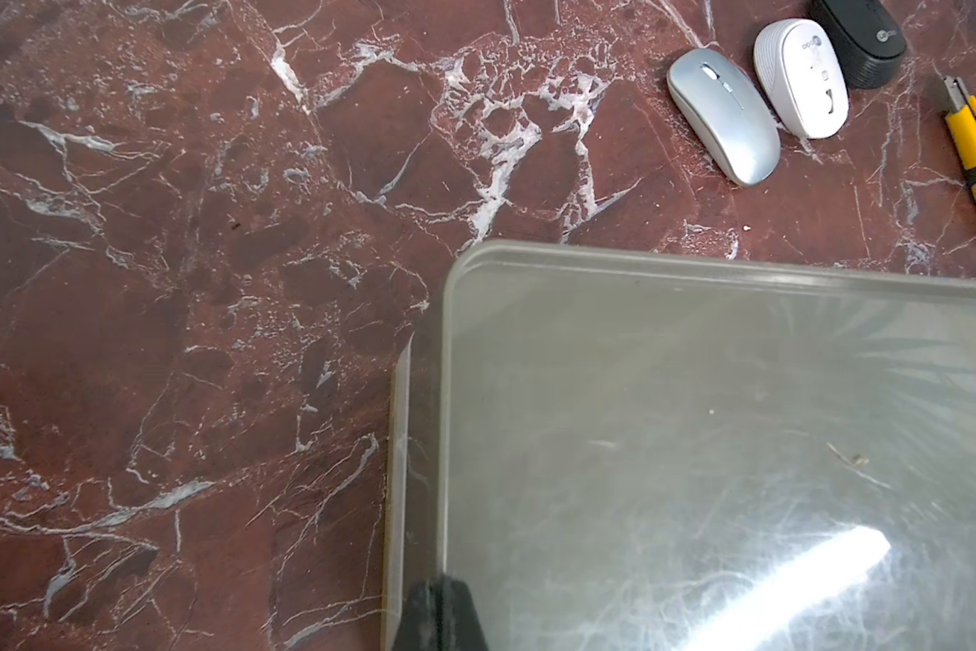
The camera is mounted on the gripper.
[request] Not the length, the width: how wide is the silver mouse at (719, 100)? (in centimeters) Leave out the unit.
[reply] 5.7
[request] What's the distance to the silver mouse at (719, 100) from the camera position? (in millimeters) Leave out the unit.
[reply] 367
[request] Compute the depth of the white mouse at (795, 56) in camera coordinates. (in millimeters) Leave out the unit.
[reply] 381
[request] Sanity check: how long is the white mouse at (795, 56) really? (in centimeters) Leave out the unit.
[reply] 9.6
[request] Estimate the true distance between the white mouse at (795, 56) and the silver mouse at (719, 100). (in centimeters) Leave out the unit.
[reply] 8.1
